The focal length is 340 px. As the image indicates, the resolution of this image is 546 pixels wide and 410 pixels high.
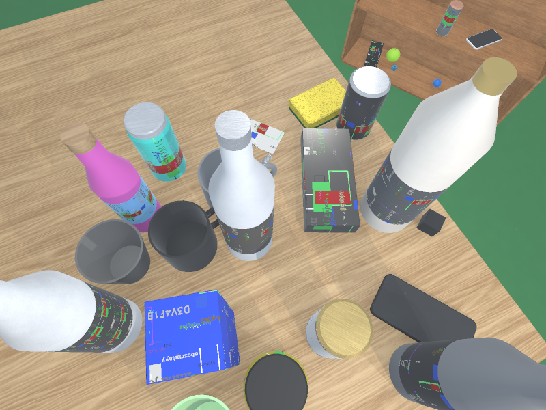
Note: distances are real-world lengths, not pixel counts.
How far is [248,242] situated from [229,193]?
0.405 ft

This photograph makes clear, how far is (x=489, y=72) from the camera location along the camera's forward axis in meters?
0.297

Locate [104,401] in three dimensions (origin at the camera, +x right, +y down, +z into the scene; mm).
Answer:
(-229, 267, 459)

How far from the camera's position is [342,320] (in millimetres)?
391

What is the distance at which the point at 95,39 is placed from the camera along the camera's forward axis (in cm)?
73.2

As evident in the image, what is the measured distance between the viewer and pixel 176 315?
0.322 metres

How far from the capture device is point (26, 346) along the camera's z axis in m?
0.308

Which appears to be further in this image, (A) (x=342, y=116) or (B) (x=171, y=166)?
(A) (x=342, y=116)

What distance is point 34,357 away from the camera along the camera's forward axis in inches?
18.88

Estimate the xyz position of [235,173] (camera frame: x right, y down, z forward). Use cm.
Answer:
(-3.7, -3.1, 32.6)

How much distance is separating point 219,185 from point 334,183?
262 millimetres

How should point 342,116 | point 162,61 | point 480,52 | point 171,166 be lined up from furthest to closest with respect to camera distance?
point 480,52 > point 162,61 > point 342,116 > point 171,166

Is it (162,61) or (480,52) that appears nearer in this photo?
(162,61)

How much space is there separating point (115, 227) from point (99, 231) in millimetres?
22

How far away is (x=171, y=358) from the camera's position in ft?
1.006

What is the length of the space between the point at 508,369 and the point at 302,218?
348mm

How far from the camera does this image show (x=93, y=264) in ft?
1.614
